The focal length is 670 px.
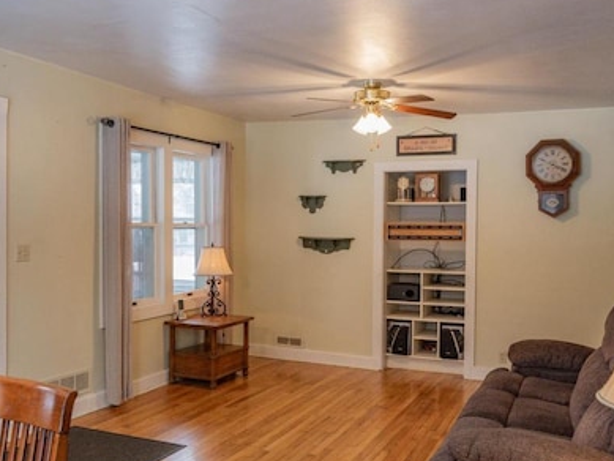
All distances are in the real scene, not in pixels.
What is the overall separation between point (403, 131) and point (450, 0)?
3.30 meters

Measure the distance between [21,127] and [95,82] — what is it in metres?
0.78

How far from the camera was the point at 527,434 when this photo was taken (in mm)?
2524

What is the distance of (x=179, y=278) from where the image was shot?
6.17 metres

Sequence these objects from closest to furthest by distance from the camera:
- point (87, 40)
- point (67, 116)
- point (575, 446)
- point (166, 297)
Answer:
point (575, 446), point (87, 40), point (67, 116), point (166, 297)

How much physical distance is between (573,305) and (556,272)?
32 cm

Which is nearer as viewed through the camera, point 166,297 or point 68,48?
point 68,48

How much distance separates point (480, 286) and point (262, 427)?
260cm

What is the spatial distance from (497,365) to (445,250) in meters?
1.19

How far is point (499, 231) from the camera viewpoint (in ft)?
20.0

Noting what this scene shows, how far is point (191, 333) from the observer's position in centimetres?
606

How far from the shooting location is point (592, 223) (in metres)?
5.82

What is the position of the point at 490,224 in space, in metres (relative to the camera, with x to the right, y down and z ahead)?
(1.67, -0.05, 6.14)

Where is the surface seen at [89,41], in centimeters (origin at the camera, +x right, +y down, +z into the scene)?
(-126, -109, 387)

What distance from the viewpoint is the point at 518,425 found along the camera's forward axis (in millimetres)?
3262

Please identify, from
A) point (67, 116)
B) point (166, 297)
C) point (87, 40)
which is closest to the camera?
point (87, 40)

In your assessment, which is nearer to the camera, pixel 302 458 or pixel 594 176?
pixel 302 458

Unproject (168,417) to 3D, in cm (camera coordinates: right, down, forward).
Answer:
(-100, 135, 480)

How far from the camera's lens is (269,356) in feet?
22.9

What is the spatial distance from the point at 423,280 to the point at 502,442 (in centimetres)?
403

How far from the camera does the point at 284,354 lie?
6.93m

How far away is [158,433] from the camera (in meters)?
4.43

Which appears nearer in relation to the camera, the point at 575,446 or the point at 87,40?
the point at 575,446
